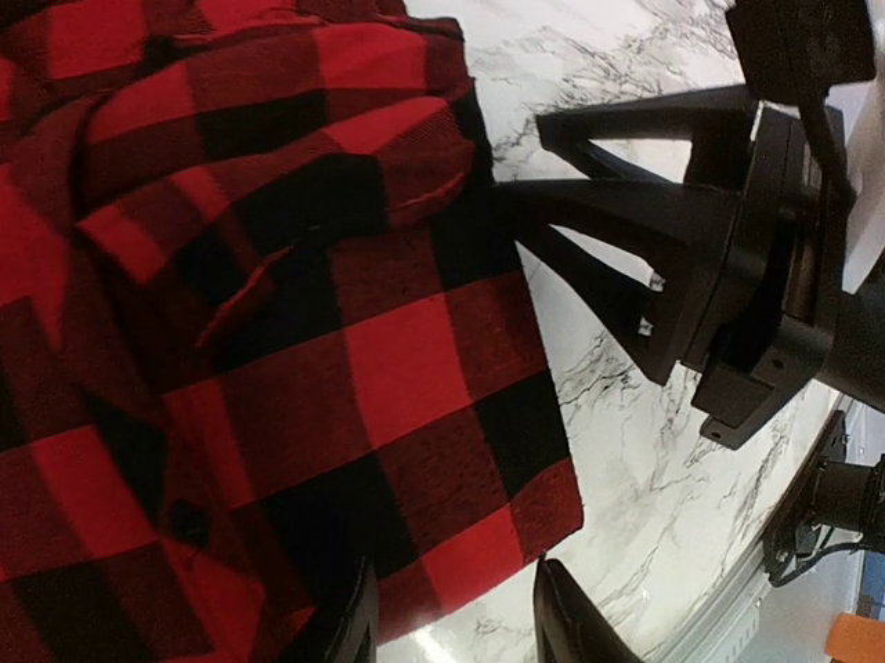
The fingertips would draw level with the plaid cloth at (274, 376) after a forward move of 4.8 cm.
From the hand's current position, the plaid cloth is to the left.
